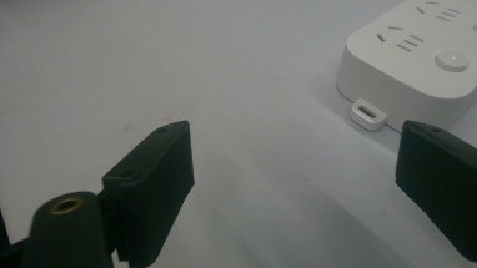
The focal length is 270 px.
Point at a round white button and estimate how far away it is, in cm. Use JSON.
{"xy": [451, 60], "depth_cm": 13.5}
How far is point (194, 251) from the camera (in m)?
0.113
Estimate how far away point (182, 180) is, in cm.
8.6
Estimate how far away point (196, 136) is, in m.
0.152
